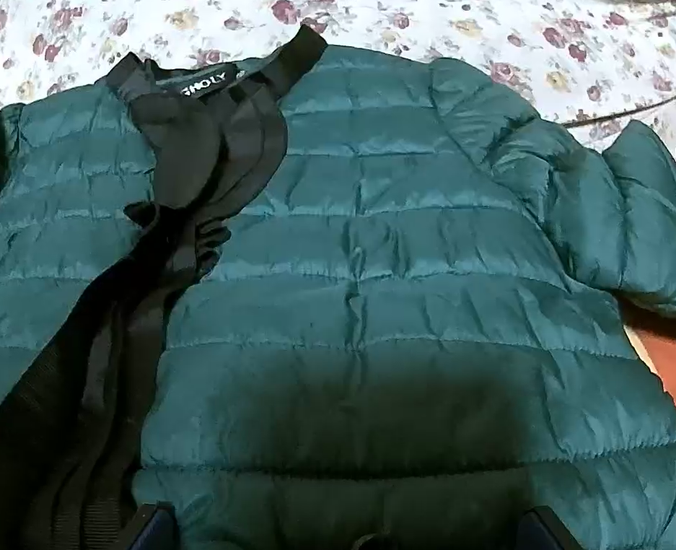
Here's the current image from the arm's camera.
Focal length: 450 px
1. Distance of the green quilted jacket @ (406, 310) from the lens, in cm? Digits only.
16.1
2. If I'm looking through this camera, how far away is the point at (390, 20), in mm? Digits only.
365
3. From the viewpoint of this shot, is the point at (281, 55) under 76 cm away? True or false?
True
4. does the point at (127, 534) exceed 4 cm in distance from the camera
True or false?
True
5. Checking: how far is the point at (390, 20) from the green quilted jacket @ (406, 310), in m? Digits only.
0.327
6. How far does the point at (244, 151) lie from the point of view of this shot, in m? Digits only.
0.254
